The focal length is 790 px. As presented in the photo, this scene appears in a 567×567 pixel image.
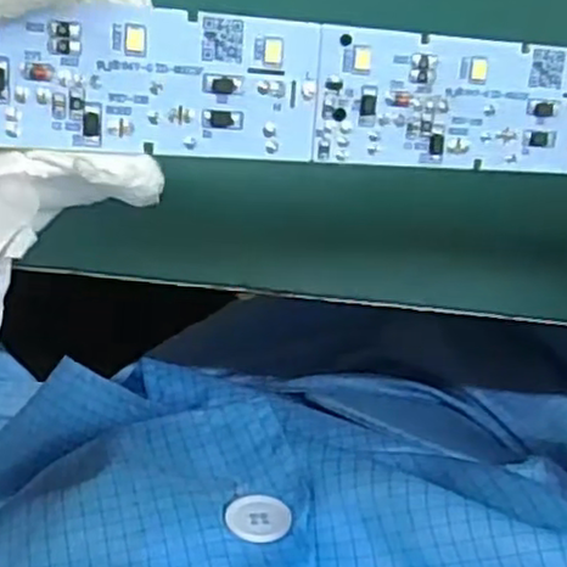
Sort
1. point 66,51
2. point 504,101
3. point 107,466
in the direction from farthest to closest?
1. point 107,466
2. point 504,101
3. point 66,51

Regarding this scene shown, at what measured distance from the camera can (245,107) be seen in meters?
0.141

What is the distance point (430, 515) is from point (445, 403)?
177 millimetres

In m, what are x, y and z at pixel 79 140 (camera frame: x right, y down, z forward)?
(-0.035, -0.024, 0.135)

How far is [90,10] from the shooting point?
0.131 meters

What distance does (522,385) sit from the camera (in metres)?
0.408

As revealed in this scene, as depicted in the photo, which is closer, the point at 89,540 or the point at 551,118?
the point at 551,118

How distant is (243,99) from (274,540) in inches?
5.41

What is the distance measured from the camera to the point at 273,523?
0.232 metres

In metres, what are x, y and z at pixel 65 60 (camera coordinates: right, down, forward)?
(-0.036, -0.037, 0.131)

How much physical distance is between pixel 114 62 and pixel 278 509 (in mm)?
150

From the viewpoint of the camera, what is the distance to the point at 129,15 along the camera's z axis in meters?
0.133

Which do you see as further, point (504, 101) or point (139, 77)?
point (504, 101)

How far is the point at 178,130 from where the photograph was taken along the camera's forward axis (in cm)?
13.9

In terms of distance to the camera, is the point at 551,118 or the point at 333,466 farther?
the point at 333,466

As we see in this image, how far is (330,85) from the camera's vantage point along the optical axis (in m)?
0.145

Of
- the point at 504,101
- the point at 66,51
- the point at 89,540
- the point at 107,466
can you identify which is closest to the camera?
the point at 66,51

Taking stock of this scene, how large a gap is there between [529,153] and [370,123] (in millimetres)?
35

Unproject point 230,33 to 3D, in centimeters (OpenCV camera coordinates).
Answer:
(-0.9, -4.3, 13.8)

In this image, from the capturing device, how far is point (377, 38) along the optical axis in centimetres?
14.5

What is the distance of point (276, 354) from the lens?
424mm

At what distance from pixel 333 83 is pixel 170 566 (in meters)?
0.141

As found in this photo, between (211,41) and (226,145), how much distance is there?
0.018 m
